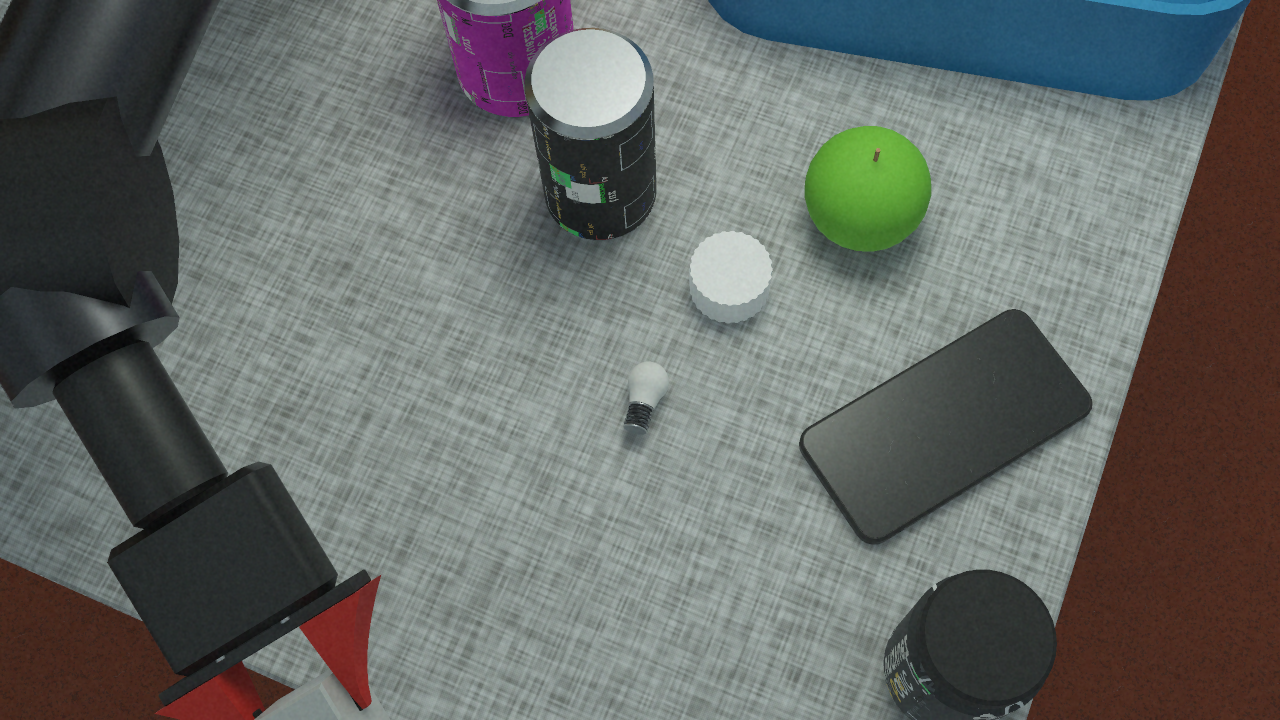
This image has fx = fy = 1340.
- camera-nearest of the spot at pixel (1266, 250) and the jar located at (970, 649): jar located at (970, 649)
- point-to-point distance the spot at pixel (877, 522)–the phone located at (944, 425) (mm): 67
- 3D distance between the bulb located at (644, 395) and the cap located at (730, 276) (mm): 83
